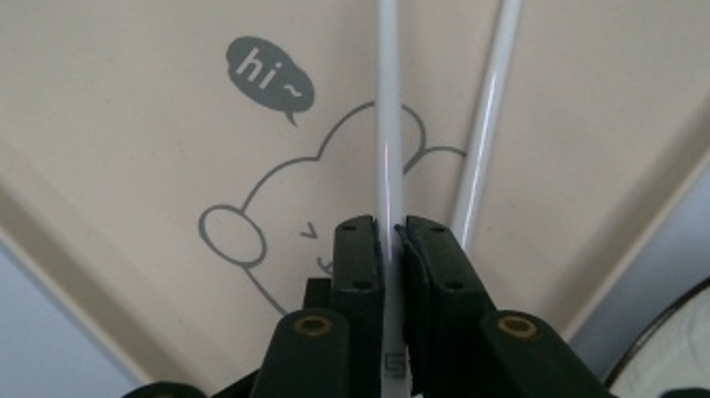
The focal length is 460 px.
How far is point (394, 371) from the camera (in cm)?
9.3
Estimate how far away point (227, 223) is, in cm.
13.3
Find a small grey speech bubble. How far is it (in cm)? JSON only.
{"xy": [267, 76], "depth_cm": 14.1}
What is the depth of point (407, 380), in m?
0.092
